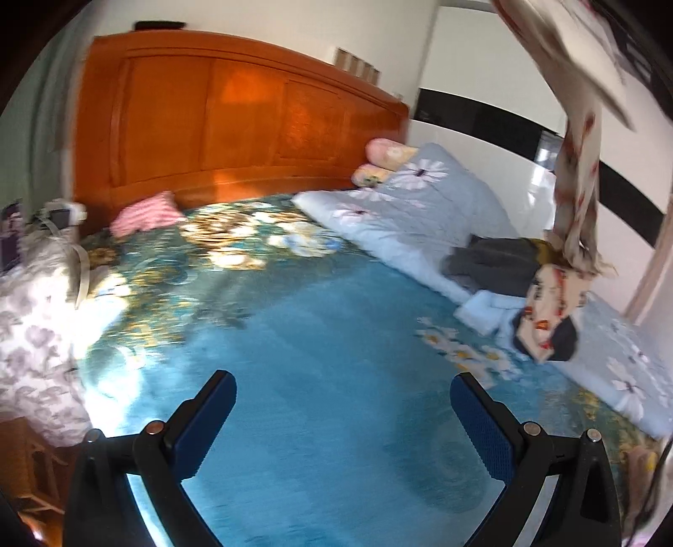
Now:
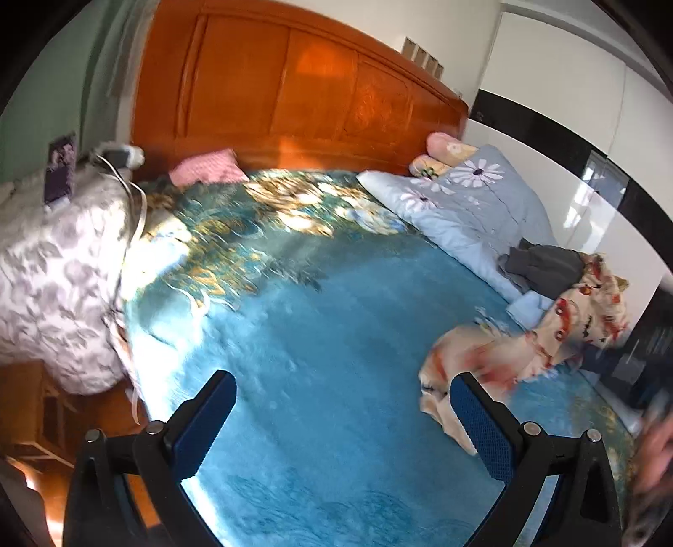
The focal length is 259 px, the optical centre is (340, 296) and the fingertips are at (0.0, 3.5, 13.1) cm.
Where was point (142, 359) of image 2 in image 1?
[94, 413]
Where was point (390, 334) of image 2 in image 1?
[313, 365]
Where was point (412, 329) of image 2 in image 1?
[339, 355]
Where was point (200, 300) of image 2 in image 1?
[135, 354]
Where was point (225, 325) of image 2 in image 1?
[155, 377]
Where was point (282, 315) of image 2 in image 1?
[205, 361]
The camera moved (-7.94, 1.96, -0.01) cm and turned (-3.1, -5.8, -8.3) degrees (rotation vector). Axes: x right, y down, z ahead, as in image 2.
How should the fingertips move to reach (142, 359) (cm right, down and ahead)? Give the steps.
In image 1: (94, 413)
Lens distortion: too large to triangulate
Estimated depth ≈ 21.2 cm
Right of the camera ≈ -21.3 cm
Down from the camera ≈ 6.8 cm
Offset = (right, down, depth) − fingertips = (-21.3, 6.8, 21.2) − (0.0, 3.5, 13.1) = (-21.3, 3.3, 8.1) cm
Between the fingers? no
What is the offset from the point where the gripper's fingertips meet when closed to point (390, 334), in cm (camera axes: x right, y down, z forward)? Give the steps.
In image 1: (313, 365)
Lens distortion: small
Corrected for the turn = (313, 365) rotated by (3.1, 5.8, 8.3) degrees = (331, 347)
Shift in x = 331 − 390 = -59 px
Pixels from centre = 331 − 340 = -9 px
Depth = (focal length × move right − pixels from centre × move ahead) ÷ shift = (259 × (-7.94) − (-9) × (-0.01)) ÷ (-59) = (-2056.46 − 0.09) ÷ (-59) = -2056.55 ÷ (-59) = 34.9 cm
Right of the camera ≈ 6.8 cm
Down from the camera ≈ 5.3 cm
Offset = (right, down, depth) − fingertips = (6.8, 5.3, 34.9) − (0.0, 3.5, 13.1) = (6.8, 1.8, 21.8) cm
Between the fingers? no
